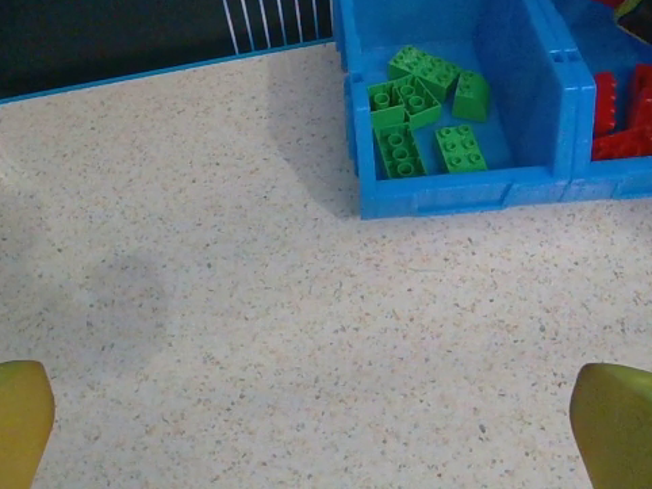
end effector lateral offset to the green bricks seen at (422, 111): right: 10.0 centimetres
